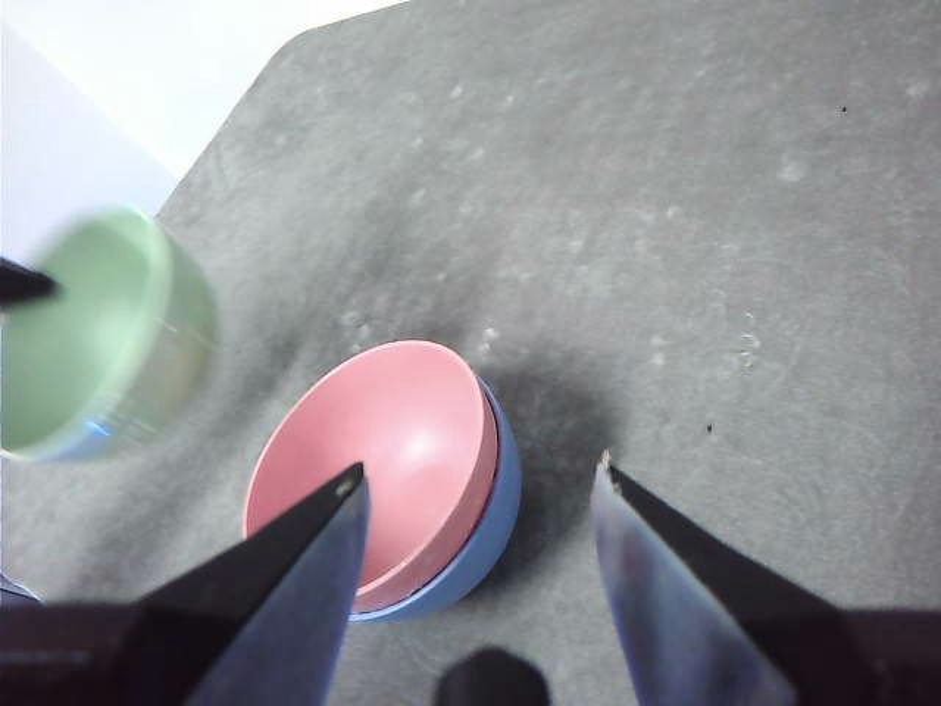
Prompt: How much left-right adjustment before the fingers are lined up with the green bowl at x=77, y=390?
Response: I'd say 9.4 inches to the left.

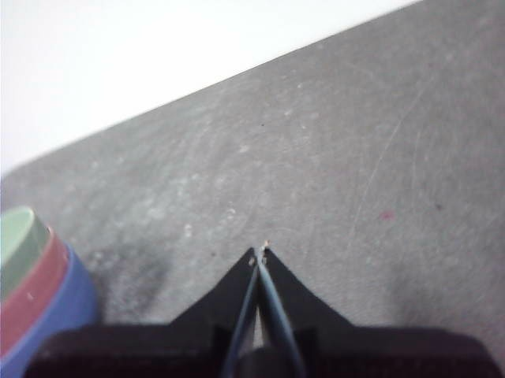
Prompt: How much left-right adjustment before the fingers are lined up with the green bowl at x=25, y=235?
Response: I'd say 6.6 inches to the left.

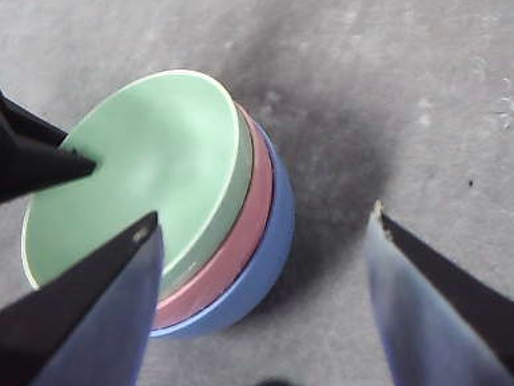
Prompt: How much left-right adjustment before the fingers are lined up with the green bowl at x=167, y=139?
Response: I'd say 2.5 inches to the left.

